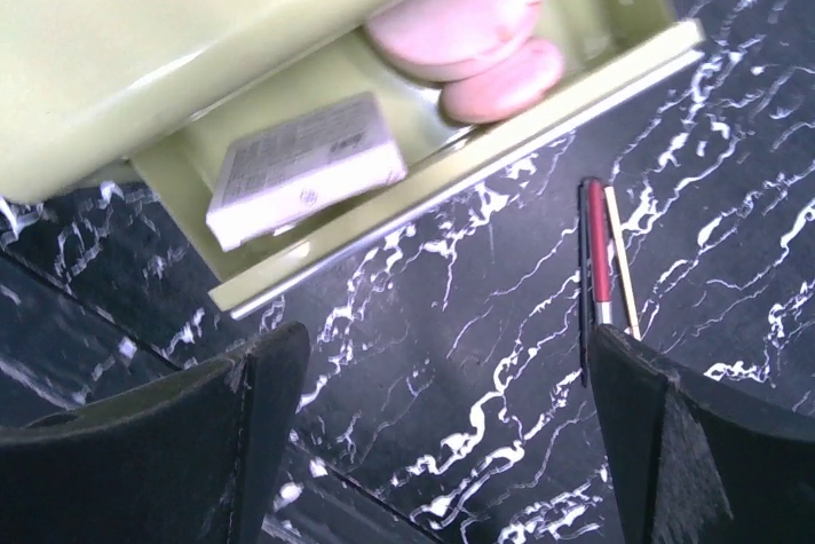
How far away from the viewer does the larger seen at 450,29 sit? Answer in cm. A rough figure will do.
22

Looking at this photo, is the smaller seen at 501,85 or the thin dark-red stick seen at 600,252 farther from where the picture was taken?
thin dark-red stick

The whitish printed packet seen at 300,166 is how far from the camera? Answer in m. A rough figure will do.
0.20

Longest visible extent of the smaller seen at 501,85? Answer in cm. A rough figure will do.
6

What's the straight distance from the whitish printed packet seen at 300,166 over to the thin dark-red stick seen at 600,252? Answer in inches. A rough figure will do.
9

